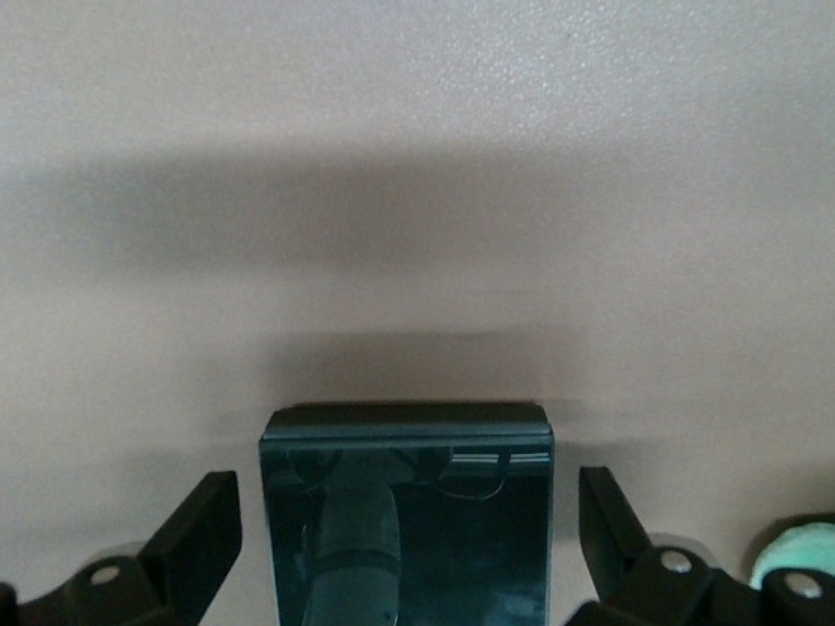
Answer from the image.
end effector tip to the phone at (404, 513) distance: 0.9 inches.
